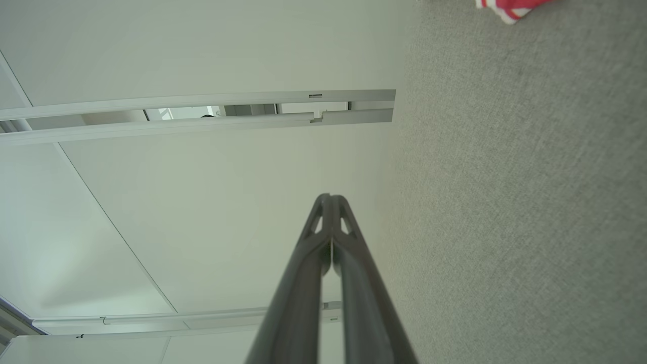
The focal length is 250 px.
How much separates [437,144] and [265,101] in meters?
0.543

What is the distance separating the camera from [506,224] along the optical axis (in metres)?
0.165

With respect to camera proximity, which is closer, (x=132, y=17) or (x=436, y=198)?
(x=436, y=198)

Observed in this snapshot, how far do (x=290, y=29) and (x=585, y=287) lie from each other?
65.9 cm

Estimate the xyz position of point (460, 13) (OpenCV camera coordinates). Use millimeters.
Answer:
(113, -136, 200)

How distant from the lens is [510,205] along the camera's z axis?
0.159 meters

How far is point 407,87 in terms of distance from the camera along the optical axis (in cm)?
32.5

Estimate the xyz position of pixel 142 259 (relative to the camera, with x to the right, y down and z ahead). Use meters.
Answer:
(-0.755, 0.334, 1.031)

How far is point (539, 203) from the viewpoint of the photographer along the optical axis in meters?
0.139

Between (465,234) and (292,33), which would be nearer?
(465,234)

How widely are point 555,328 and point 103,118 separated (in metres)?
0.972

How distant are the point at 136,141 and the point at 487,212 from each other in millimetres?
901

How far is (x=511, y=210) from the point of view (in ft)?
0.521

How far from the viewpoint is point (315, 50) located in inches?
24.24

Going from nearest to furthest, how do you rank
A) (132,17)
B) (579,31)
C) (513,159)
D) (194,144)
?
1. (579,31)
2. (513,159)
3. (132,17)
4. (194,144)

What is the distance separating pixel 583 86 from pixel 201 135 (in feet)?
2.634

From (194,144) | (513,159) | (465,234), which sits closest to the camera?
(513,159)

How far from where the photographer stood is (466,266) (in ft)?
0.683

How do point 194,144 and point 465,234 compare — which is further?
point 194,144

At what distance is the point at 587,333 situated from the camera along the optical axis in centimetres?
11.7

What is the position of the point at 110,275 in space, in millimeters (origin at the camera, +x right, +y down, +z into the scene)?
(-913, 413, 1046)

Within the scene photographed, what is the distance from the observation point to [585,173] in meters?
0.114

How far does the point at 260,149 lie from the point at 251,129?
69mm
